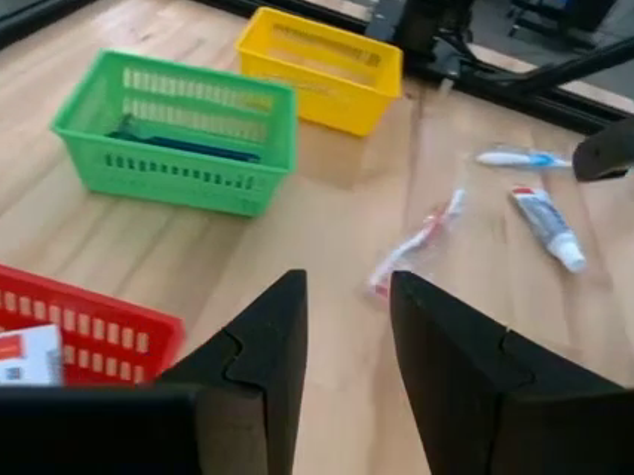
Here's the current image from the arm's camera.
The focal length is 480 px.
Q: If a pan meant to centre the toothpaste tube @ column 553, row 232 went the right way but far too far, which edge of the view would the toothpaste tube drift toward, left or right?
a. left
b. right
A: a
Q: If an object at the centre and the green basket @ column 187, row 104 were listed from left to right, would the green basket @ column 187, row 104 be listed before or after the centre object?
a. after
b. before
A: b
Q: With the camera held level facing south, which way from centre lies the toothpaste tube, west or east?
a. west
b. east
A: a
